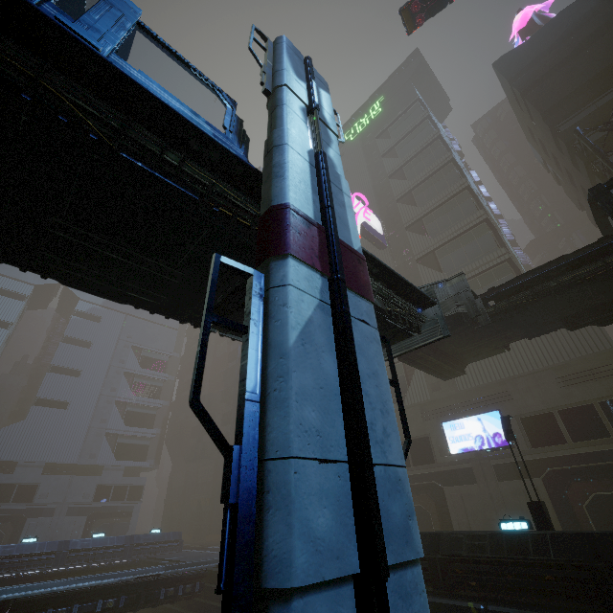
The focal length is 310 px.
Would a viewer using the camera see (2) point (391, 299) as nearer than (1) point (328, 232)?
No

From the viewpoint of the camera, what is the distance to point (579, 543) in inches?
438

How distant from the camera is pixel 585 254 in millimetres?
13461

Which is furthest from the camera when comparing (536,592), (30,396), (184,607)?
(30,396)

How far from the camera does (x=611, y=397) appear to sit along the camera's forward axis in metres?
21.8

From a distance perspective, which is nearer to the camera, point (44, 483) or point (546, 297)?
point (546, 297)

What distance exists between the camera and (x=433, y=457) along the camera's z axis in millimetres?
29438

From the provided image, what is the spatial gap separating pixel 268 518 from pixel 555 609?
1488 cm

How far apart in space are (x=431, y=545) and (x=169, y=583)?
65.6ft

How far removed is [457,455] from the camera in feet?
91.1

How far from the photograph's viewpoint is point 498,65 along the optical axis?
34625 mm

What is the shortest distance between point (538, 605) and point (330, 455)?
14.5 m

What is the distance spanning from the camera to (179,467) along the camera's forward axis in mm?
65625

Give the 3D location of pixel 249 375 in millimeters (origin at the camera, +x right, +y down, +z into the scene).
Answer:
(-603, 735, 3244)

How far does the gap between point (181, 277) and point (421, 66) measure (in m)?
67.3

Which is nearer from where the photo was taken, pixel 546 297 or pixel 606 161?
pixel 546 297

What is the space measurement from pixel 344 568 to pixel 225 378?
192 ft

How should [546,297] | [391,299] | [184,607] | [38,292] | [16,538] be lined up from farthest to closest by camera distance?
[38,292], [16,538], [184,607], [546,297], [391,299]

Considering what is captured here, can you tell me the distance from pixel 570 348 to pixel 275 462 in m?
30.7

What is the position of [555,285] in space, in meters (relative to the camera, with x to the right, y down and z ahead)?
(11.76, -0.97, 14.51)

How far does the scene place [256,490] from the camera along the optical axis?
108 inches

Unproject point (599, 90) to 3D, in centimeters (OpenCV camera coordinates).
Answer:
(2539, -1874, 2659)

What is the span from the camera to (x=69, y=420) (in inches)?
2131
